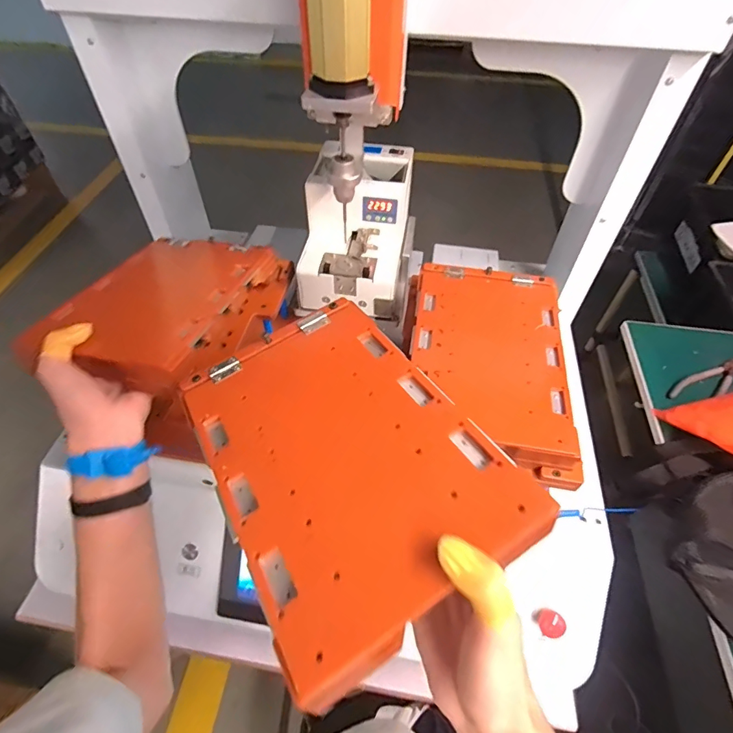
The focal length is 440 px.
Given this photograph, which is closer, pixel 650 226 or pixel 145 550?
pixel 145 550

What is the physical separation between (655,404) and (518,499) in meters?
0.485

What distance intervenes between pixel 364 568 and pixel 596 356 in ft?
4.809

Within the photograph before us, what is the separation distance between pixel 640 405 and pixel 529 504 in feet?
1.558

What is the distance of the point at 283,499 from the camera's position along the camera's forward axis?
27.5cm

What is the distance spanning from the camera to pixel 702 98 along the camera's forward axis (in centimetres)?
142.9

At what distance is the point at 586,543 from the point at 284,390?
418 millimetres

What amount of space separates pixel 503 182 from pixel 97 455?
168.2 centimetres

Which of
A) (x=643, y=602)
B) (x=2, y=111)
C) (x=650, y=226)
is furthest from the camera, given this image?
(x=2, y=111)

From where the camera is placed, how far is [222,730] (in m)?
0.933

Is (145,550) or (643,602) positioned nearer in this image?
(145,550)

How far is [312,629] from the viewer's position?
0.225 metres

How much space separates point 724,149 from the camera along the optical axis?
4.619 ft

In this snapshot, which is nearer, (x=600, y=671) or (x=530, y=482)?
(x=530, y=482)

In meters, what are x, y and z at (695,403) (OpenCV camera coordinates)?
(0.437, 0.049, 0.582)

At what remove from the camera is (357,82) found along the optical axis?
0.386 meters

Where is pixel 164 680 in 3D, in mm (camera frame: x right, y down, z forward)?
(-185, 288, 402)

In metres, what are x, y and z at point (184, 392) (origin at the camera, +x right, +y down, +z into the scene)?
(-0.148, 0.021, 0.357)

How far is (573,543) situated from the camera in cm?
52.5

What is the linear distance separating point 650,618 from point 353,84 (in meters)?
1.226

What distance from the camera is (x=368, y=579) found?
0.235m

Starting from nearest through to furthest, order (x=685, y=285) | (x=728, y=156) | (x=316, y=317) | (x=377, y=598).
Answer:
(x=377, y=598) < (x=316, y=317) < (x=685, y=285) < (x=728, y=156)

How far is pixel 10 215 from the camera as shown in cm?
203.1
